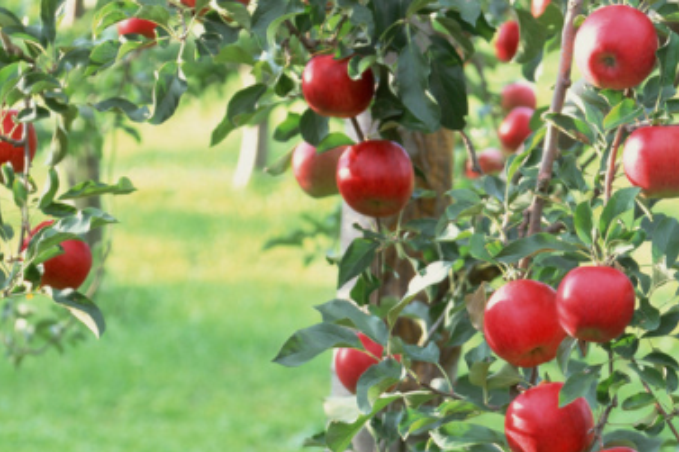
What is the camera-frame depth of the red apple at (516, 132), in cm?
613.8
